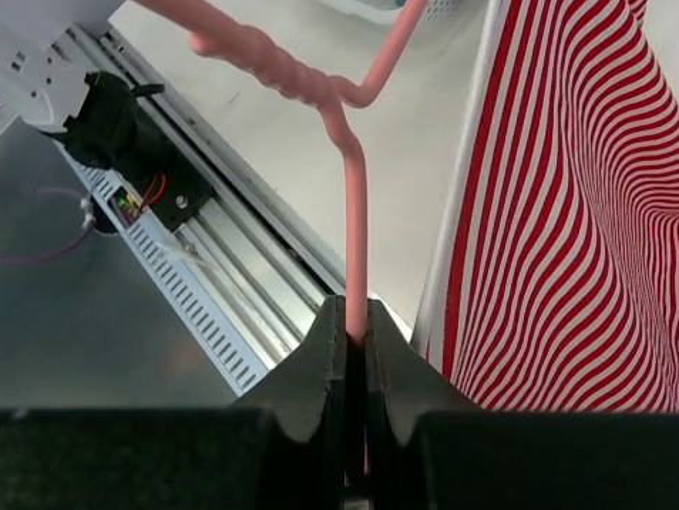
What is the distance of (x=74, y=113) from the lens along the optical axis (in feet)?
1.77

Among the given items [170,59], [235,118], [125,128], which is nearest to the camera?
[125,128]

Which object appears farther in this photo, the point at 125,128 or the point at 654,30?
the point at 125,128

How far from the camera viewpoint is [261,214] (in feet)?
1.99

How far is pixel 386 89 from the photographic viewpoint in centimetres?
59.3

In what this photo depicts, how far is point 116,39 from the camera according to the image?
78.8 centimetres

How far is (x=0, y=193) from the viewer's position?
0.77 meters

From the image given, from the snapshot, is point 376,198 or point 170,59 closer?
point 376,198

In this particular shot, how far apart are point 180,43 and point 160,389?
438mm

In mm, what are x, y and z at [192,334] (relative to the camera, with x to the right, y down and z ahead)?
(-153, 82, 593)

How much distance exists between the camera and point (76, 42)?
802mm

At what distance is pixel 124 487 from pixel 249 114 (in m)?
0.65

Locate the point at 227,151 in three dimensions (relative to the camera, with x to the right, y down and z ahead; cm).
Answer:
(-12.9, -11.9, 64.5)

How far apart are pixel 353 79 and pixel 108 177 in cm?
33.1

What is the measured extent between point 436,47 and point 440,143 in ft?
0.38

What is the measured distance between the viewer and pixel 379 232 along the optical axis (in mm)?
548

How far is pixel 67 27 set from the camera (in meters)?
0.82

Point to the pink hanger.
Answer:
[355, 205]
